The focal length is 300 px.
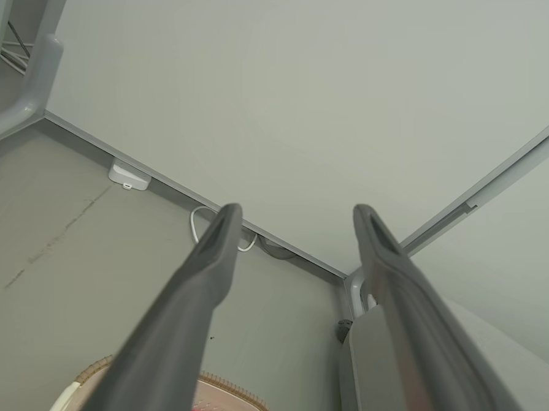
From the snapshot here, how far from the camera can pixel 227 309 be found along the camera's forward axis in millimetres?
729

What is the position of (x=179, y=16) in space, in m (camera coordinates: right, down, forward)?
(-0.180, -0.361, 0.571)

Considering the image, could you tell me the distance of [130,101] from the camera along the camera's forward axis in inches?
26.72

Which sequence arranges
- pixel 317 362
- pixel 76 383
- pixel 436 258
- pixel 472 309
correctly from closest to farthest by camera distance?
pixel 76 383
pixel 317 362
pixel 436 258
pixel 472 309

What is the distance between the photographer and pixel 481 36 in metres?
0.540

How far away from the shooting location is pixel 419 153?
2.302 ft

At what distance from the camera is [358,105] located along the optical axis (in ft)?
2.112

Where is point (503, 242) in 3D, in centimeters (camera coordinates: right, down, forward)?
(70.2, 11.5, 84.6)

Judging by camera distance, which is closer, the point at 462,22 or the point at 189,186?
the point at 462,22

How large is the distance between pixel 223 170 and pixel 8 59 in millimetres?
682

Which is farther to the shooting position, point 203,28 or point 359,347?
point 359,347

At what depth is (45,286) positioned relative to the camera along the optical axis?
0.551 metres

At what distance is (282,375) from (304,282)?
0.310 metres

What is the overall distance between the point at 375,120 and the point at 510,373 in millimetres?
570

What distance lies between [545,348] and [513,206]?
0.893 meters

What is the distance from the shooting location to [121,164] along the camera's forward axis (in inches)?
30.88

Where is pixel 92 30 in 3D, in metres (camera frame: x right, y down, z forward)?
(-0.355, -0.343, 0.599)

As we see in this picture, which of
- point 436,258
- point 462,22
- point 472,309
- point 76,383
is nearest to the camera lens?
point 76,383

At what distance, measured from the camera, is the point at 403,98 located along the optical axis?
2.058ft

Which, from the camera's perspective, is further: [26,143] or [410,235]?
[410,235]

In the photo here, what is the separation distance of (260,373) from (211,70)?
65.5 cm

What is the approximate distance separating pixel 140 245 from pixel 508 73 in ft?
2.939

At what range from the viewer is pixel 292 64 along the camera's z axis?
1.983 feet
